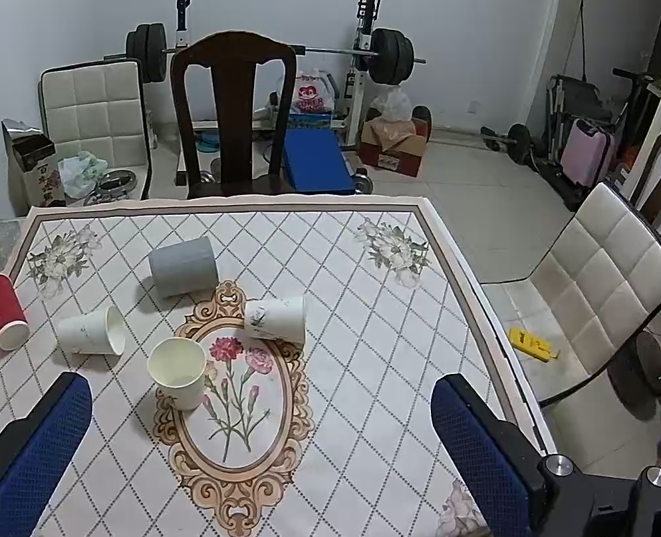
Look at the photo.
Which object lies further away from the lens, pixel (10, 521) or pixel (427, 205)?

Pixel (427, 205).

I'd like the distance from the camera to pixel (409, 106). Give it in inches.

Approximately 87.5 inches.

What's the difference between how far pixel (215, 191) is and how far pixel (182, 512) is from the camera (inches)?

Approximately 40.1 inches.

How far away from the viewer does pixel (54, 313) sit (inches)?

Approximately 22.1 inches.

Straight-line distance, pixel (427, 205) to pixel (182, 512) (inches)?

Approximately 30.9 inches.

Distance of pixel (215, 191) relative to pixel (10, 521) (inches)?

Approximately 57.2 inches.

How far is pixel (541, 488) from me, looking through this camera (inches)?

Approximately 2.8 inches.

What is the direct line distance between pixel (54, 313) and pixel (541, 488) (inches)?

Approximately 27.5 inches.

